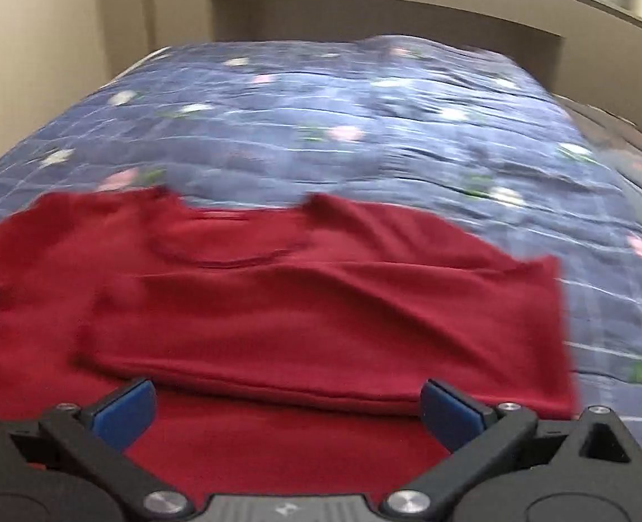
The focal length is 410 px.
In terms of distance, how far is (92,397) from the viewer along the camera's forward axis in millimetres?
229

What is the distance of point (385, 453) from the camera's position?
20.4 centimetres

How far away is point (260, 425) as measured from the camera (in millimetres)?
221

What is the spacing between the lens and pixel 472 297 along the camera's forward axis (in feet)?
0.959

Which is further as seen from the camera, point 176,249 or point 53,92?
point 53,92

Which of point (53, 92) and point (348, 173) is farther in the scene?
point (53, 92)

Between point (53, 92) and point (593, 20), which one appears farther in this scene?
point (53, 92)

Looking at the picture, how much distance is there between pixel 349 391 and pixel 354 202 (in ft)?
0.659

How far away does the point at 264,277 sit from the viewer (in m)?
0.304

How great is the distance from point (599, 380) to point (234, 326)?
0.274 meters

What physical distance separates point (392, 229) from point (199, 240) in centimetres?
17.0

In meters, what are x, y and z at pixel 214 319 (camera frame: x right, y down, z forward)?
(-0.074, 0.041, 0.283)

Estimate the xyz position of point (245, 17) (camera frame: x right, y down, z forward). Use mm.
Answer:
(-333, -1165, 1714)

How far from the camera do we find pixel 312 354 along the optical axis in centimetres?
25.5

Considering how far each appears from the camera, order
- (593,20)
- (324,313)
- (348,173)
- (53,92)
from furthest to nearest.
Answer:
(53,92), (593,20), (348,173), (324,313)

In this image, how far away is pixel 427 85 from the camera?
73.3 cm

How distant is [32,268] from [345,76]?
68.5 cm

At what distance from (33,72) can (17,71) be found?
0.297ft

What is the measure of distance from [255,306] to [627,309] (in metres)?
0.331

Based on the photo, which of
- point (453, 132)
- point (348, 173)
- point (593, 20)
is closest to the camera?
point (348, 173)

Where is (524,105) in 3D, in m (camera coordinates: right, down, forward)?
(0.390, -0.297, 0.683)

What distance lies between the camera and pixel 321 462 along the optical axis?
20.2cm

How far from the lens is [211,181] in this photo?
1.488ft
